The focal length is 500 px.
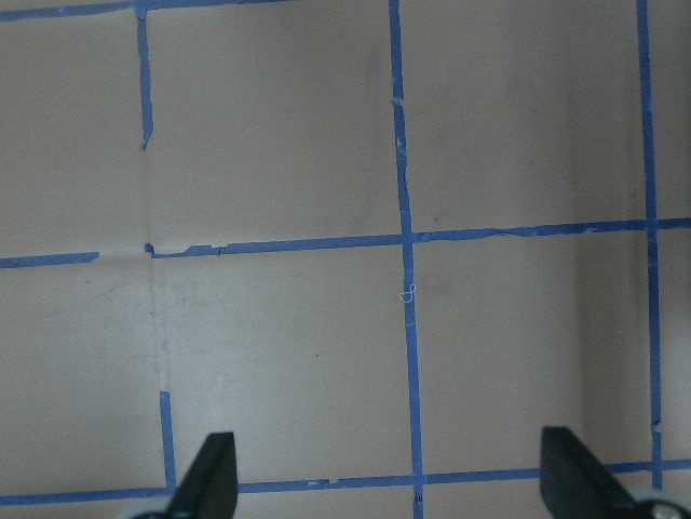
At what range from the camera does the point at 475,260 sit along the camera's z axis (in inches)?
19.22

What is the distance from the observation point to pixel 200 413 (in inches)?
19.56

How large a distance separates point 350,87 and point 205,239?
203 mm

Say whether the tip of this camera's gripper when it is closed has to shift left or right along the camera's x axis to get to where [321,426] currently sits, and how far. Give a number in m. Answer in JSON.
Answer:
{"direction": "left", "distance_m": 0.038}

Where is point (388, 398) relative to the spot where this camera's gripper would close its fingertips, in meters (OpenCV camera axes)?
(0.028, 0.079, 0.335)

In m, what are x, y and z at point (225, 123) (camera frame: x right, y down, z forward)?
(-0.118, -0.131, 0.484)

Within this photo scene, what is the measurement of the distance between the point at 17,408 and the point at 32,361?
5.0 centimetres

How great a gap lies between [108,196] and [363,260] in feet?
0.837

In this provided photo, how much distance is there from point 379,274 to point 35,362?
352 millimetres

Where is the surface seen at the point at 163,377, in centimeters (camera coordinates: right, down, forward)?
(-18.2, 11.7, 49.5)

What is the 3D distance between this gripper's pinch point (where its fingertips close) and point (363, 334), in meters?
0.332

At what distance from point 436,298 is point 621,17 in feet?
1.052

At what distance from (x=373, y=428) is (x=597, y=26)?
1.457 feet

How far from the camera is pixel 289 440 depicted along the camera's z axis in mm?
497

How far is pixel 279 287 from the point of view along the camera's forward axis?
19.32 inches

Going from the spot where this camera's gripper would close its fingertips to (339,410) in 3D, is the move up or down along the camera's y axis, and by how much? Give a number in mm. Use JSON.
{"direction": "down", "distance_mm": 91}

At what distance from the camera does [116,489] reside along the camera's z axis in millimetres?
501

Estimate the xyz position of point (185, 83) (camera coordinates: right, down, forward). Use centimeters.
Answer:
(-15.6, -16.9, 48.2)

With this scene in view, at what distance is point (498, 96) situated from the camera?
1.578ft

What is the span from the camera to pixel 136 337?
19.44 inches

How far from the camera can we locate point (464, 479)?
0.498 m

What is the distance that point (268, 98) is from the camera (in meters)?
0.483
